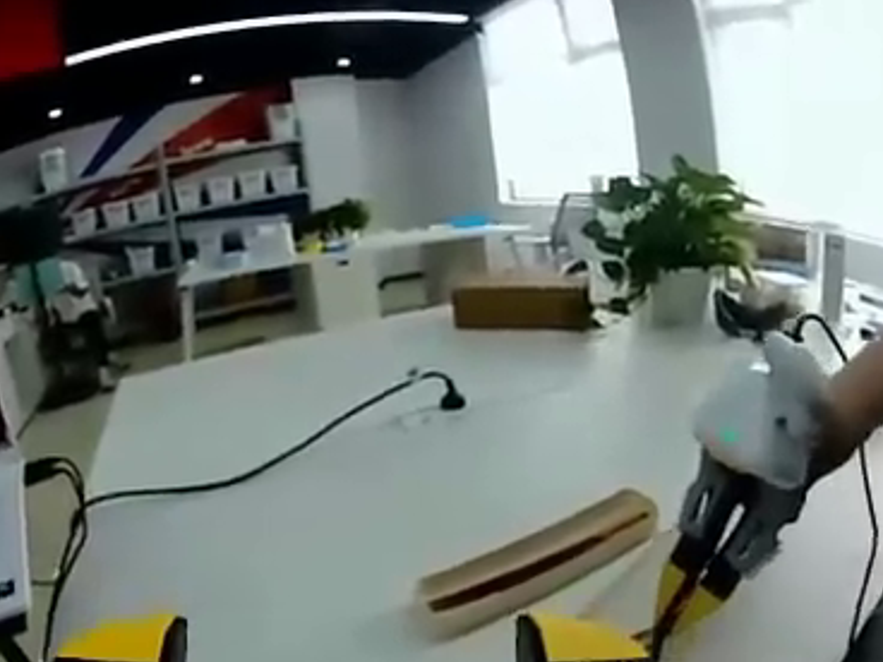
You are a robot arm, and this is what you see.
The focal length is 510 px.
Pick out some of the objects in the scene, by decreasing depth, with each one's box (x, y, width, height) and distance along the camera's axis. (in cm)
1. white storage bin: [269, 166, 31, 28], 534.8 cm
2. white storage bin: [266, 103, 32, 39], 529.8 cm
3. white storage bin: [238, 168, 31, 33], 523.0 cm
4. white storage bin: [125, 247, 31, 29], 516.0 cm
5. white storage bin: [204, 175, 31, 31], 515.9 cm
6. white storage bin: [175, 180, 29, 33], 515.2 cm
7. white storage bin: [132, 192, 31, 31], 506.0 cm
8. white storage bin: [101, 199, 31, 31], 498.1 cm
9. green potted plant: [295, 199, 77, 43], 350.9 cm
10. brown cardboard box: [451, 271, 142, 60], 104.7 cm
11. green potted plant: [583, 156, 170, 170], 92.7 cm

